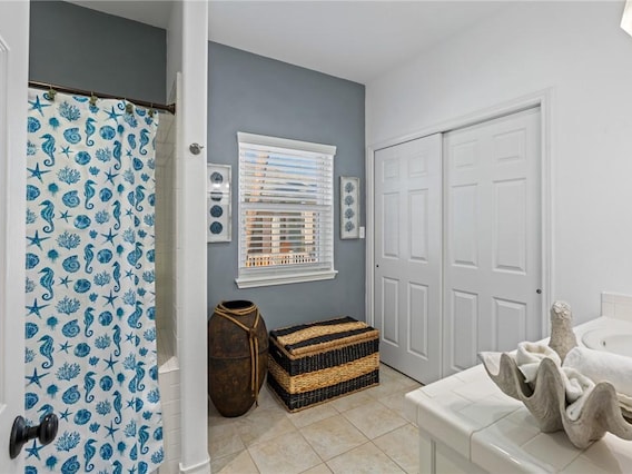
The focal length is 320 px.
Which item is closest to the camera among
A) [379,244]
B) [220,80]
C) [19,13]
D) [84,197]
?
[19,13]

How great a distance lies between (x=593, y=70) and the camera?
1628mm

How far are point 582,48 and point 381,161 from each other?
5.22 feet

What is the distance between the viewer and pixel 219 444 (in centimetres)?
192

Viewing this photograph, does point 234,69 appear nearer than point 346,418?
No

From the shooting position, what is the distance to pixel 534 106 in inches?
75.2

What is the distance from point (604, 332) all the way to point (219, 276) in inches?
89.0

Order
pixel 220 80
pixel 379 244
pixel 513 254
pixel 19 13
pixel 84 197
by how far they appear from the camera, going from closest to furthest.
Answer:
pixel 19 13 < pixel 84 197 < pixel 513 254 < pixel 220 80 < pixel 379 244

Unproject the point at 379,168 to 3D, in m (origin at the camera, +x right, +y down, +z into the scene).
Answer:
(0.61, -0.65, 3.03)

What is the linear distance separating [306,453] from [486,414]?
4.95 feet

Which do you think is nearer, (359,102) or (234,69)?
(234,69)

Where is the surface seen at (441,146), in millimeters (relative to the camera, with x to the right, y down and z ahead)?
(969, -701, 2451)

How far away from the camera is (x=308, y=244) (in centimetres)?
292

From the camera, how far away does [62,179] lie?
56.4 inches

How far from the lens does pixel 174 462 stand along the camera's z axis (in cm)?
166

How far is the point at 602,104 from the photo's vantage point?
160 cm

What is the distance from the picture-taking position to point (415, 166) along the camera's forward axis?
2.66m

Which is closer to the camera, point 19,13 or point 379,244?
point 19,13

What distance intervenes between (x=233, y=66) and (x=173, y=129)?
40.2 inches

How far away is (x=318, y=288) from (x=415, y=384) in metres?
1.13

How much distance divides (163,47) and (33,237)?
1.70m

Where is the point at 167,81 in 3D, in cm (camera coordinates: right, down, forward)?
(-106, -111, 231)

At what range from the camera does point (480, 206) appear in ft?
7.29
